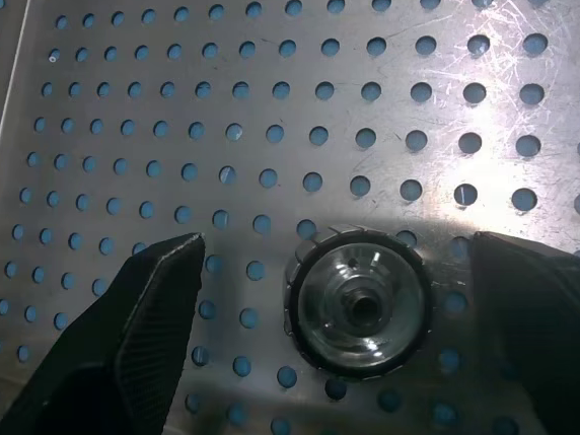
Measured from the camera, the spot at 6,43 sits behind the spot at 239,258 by 0.03 m.
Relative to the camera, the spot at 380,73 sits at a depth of 0.12 m.
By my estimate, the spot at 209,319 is 0.13 m from the camera.
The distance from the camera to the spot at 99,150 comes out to 0.15 m.
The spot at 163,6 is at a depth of 0.15 m.
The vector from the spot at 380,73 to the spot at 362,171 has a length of 0.03 m.
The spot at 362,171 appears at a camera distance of 0.12 m.
